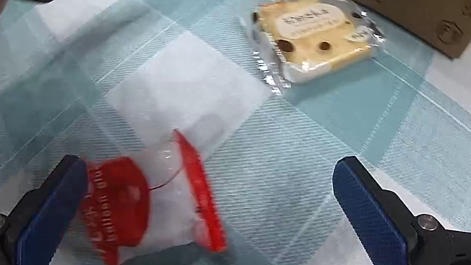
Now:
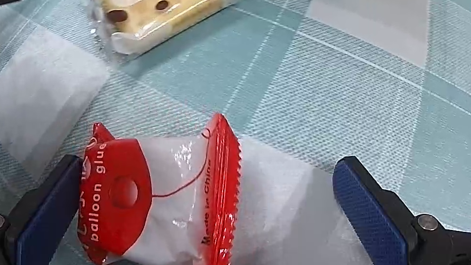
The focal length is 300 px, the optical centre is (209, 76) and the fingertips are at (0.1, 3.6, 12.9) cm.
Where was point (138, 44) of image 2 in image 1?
[302, 76]
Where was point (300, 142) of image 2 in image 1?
[414, 181]
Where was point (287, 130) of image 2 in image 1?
[407, 170]
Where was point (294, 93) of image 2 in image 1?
[414, 141]
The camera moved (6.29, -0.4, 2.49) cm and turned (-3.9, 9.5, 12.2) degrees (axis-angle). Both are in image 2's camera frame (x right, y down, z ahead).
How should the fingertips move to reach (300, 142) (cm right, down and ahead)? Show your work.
In image 1: (414, 181)
Lens distortion: too large to triangulate
Depth ≈ 13.6 cm
Right of the camera ≈ 4.3 cm
Down from the camera ≈ 3.1 cm
Offset = (right, down, depth) − fingertips = (4.3, 3.1, 13.6) − (0.1, 3.6, 12.9) = (4.2, -0.5, 0.7) cm
Is that point where the fingertips would close? maybe
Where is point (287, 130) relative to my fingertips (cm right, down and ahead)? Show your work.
In image 1: (407, 170)
Lens distortion: too large to triangulate
Depth ≈ 14.0 cm
Right of the camera ≈ 3.8 cm
Down from the camera ≈ 2.6 cm
Offset = (right, down, depth) − fingertips = (3.8, 2.6, 14.0) − (0.1, 3.6, 12.9) = (3.7, -1.0, 1.1) cm
Is that point where the fingertips would close? maybe
